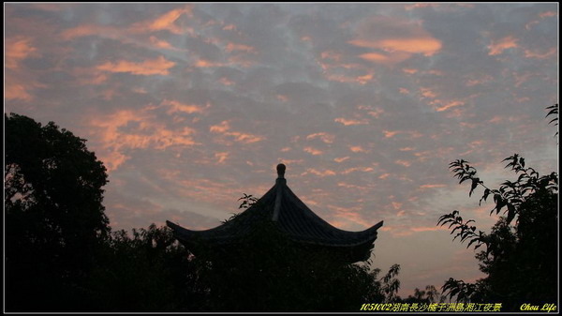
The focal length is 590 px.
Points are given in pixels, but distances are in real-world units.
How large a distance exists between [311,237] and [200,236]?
260cm

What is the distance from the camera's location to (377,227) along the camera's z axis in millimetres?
15203

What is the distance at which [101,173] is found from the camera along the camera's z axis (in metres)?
32.7

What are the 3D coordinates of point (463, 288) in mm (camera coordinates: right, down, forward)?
(2314, 1654, 7512)

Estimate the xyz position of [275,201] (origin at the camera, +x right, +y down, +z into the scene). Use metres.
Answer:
(-0.13, 1.10, 15.10)

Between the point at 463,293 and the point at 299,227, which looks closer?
the point at 463,293

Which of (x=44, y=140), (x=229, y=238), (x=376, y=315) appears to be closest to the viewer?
(x=376, y=315)

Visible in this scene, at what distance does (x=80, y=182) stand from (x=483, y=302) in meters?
27.4

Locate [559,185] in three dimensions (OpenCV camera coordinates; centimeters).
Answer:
(345, 34, 731)

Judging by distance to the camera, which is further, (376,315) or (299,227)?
(299,227)

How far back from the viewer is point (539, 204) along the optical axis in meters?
7.50

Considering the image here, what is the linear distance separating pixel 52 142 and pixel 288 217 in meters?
21.1

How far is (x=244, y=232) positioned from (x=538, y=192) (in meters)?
7.13

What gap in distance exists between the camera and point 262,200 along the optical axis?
15.4m

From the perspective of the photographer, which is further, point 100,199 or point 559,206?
point 100,199

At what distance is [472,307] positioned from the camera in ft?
27.0

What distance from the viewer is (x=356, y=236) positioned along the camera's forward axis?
14.8m

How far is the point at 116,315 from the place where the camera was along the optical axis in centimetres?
594

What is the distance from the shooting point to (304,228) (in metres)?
14.4

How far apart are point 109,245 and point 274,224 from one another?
22539mm

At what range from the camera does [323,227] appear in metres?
14.9

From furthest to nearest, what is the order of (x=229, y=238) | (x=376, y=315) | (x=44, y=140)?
(x=44, y=140) → (x=229, y=238) → (x=376, y=315)

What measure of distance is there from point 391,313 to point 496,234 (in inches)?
77.6
